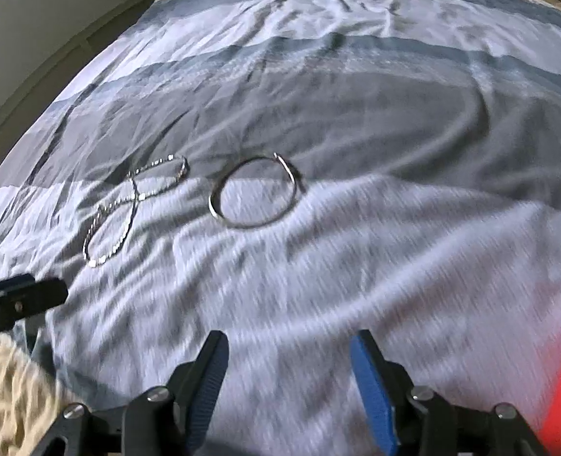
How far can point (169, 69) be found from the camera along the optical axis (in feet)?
1.329

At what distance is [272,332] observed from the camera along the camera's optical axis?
159 mm

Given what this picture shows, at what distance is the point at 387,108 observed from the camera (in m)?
0.237

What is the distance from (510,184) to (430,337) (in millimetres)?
131

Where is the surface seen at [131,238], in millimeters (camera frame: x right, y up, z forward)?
(-123, -6, 227)

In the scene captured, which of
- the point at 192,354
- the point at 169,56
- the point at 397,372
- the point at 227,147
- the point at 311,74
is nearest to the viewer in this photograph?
the point at 397,372

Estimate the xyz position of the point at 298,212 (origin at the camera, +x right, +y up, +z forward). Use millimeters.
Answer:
(12, 10, 198)

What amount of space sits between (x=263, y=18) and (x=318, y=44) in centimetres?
19.3

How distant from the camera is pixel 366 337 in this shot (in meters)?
0.107

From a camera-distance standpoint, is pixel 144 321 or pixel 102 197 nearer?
pixel 144 321

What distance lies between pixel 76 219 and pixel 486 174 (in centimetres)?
37.1

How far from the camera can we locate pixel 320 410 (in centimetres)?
13.0

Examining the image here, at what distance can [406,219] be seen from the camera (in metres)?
0.177

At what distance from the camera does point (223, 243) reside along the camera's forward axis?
0.655ft

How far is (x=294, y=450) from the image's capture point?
0.119 m

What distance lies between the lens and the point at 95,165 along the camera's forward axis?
30.5cm

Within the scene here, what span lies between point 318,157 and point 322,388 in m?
0.160

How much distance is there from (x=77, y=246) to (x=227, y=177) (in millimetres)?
163

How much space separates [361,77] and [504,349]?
0.270 m

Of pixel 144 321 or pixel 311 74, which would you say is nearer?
pixel 144 321

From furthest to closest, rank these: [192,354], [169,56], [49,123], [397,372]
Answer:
1. [49,123]
2. [169,56]
3. [192,354]
4. [397,372]

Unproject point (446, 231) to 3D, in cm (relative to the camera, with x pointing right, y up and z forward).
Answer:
(10.4, 0.0, 16.7)

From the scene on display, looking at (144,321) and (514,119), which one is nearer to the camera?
(144,321)
